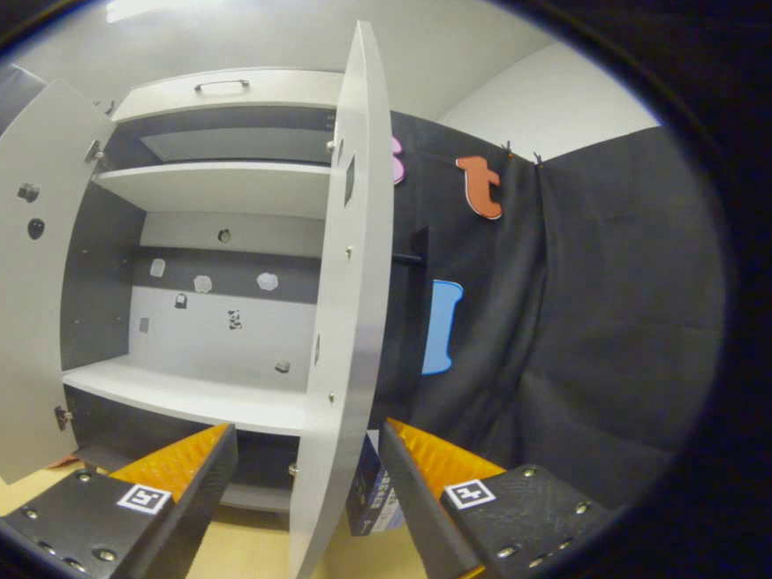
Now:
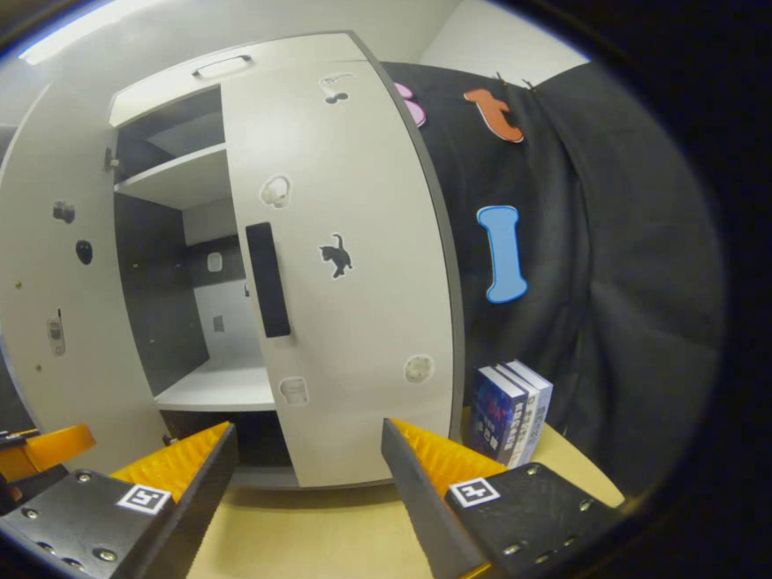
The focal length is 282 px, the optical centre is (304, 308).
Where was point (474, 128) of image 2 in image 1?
[451, 197]
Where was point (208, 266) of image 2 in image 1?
[150, 270]
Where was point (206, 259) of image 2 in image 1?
[151, 263]
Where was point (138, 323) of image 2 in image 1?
[69, 302]
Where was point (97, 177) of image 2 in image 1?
[76, 166]
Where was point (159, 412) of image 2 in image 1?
[63, 385]
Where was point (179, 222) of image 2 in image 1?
[141, 223]
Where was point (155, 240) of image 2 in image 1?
[111, 233]
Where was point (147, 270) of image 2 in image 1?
[94, 258]
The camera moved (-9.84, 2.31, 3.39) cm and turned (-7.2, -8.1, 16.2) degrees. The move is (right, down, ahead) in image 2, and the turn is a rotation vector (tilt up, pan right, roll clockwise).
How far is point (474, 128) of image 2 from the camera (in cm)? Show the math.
Match in image 1: (451, 197)
Lens distortion: too large to triangulate
Estimated depth ≈ 54.4 cm
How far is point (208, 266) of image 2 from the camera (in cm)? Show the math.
Match in image 1: (150, 270)
Lens distortion: too large to triangulate
Estimated depth ≈ 69.8 cm
